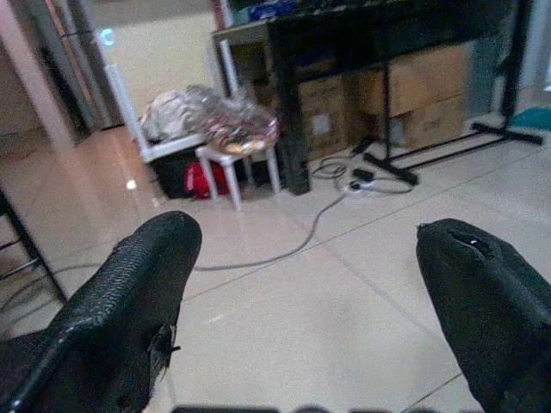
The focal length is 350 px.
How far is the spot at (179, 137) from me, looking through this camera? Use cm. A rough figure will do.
160 centimetres
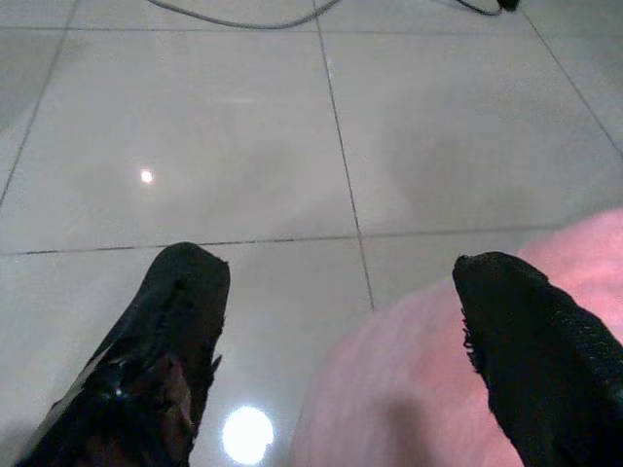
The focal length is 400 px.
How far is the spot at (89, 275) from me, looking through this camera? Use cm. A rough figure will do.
58 centimetres
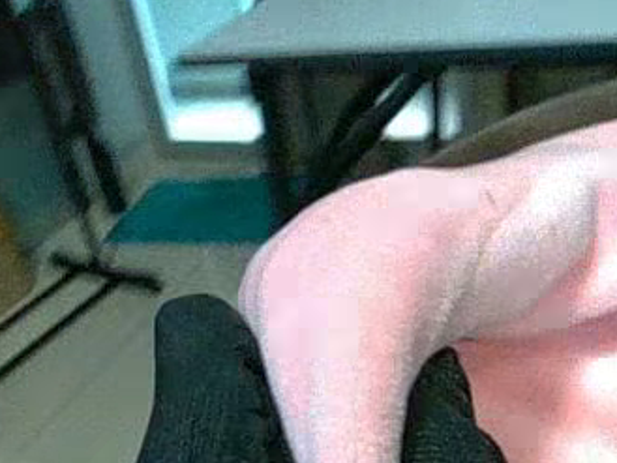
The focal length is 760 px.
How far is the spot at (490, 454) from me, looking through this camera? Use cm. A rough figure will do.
7 centimetres
